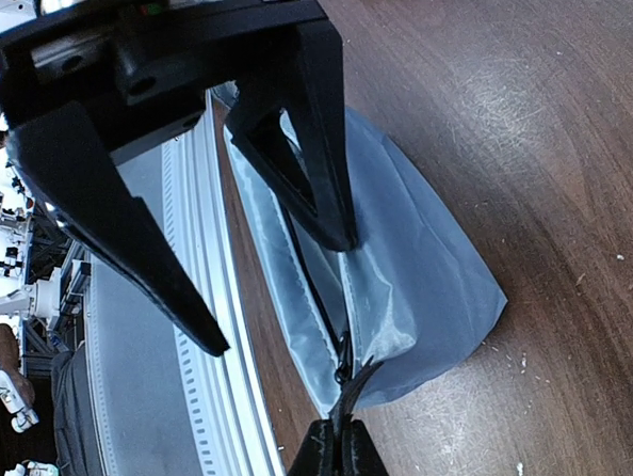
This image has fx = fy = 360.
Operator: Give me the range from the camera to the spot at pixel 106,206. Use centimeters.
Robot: 7.1 centimeters
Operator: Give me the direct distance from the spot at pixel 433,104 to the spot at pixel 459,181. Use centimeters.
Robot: 6.2 centimeters
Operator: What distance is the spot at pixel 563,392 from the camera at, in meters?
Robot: 0.144 meters
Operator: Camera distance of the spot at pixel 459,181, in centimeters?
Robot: 20.7 centimeters
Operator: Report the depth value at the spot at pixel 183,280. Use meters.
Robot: 0.086 meters
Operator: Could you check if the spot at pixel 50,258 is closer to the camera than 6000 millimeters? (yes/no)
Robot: yes
